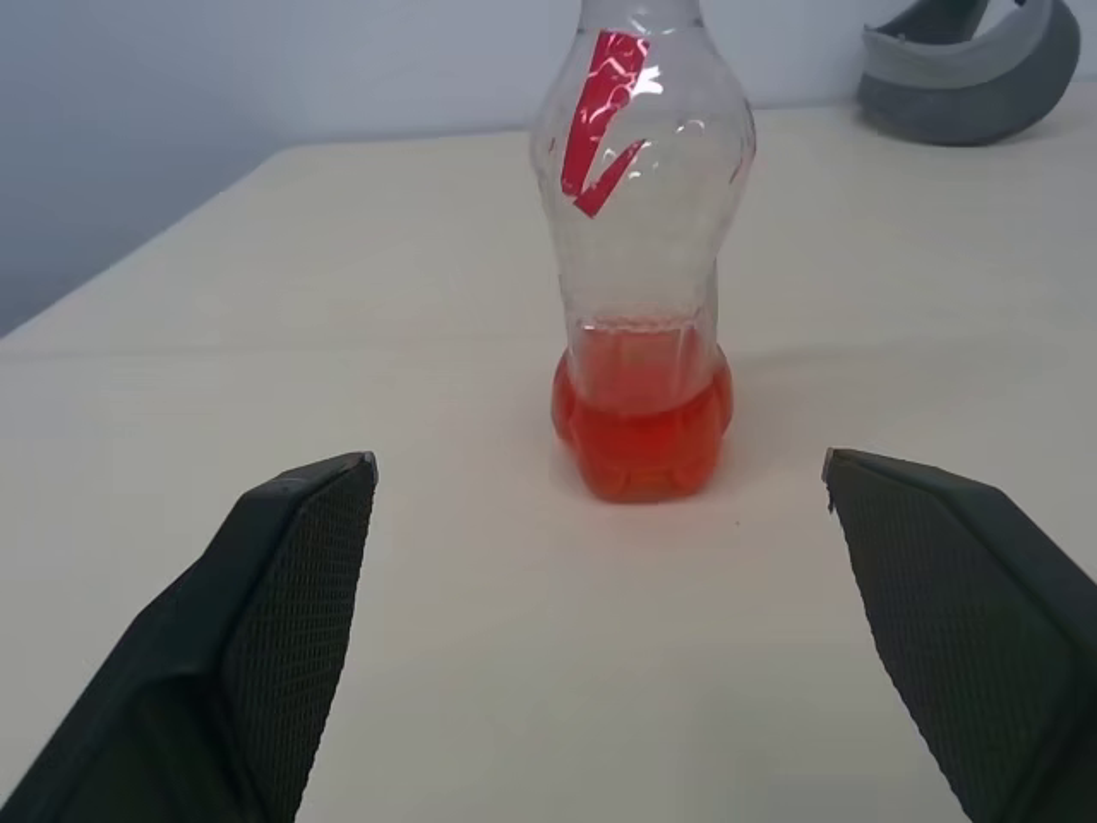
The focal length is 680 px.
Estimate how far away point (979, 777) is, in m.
0.067
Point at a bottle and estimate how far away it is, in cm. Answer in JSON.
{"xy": [641, 144], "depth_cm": 15.9}
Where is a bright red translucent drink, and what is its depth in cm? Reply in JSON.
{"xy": [645, 419], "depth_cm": 20.2}
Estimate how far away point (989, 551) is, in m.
0.067
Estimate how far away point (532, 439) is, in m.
0.247
